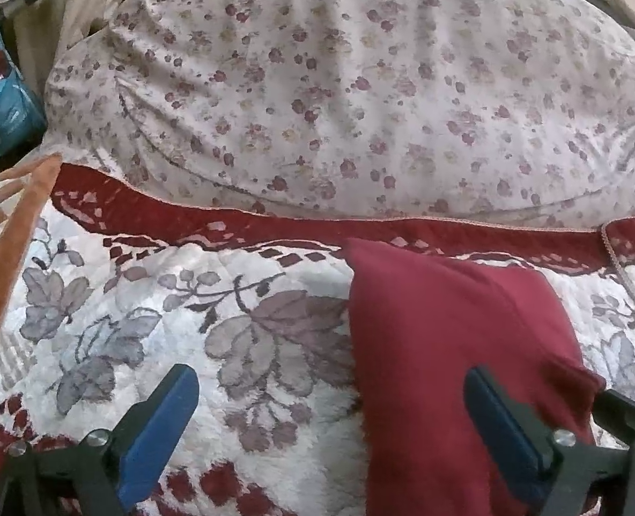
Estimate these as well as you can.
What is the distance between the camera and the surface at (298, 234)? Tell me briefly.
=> 473 millimeters.
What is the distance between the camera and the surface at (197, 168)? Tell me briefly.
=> 524 millimeters.
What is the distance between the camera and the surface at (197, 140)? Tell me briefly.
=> 516 millimeters.
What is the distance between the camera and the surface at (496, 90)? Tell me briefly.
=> 470 millimeters.
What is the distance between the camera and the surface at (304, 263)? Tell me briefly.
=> 396 millimeters.
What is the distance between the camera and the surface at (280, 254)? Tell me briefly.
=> 412 millimeters.
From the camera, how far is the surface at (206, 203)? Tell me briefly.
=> Estimated at 544 millimeters.
